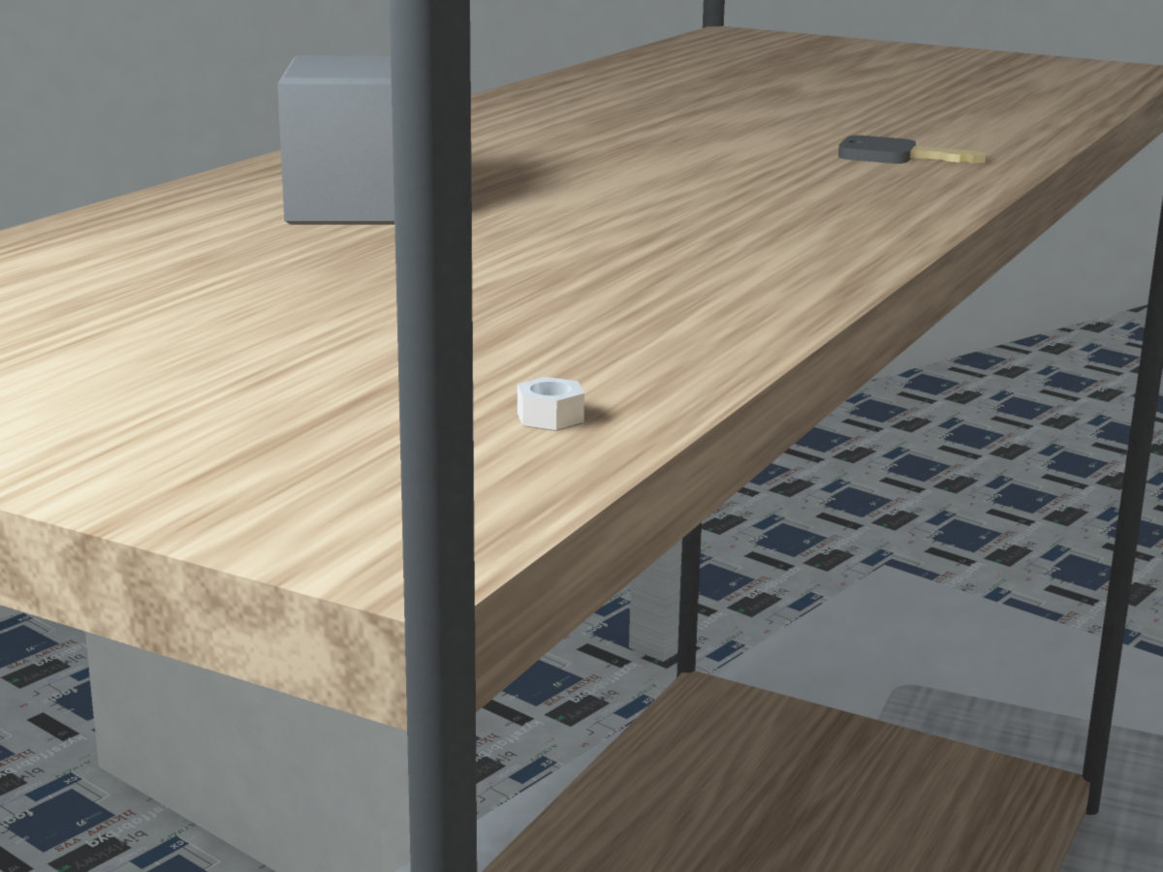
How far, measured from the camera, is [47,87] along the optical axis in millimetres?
2601

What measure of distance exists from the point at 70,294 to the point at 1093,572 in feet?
9.499

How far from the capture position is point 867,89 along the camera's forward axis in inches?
21.66

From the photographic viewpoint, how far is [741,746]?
2.364 feet

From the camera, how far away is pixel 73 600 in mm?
235

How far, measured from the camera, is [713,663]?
2711 millimetres

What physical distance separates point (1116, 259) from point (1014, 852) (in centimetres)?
398.8

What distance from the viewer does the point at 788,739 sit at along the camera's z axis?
726 millimetres

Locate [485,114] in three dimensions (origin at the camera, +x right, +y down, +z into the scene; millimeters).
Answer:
(-28, -93, 502)

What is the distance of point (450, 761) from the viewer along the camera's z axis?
207mm

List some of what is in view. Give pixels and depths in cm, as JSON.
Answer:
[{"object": "nut", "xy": [550, 403], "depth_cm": 26.5}, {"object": "cube", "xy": [336, 140], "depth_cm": 37.4}]

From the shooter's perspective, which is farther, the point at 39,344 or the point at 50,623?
the point at 50,623

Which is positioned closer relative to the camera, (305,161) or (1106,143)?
(305,161)

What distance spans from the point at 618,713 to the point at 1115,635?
1.925 metres

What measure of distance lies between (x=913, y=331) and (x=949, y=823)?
0.364m

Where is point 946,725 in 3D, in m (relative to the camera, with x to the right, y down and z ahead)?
(0.161, 0.128, 0.768)

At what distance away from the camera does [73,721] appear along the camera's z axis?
2.520 meters

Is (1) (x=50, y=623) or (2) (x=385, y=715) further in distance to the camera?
(1) (x=50, y=623)
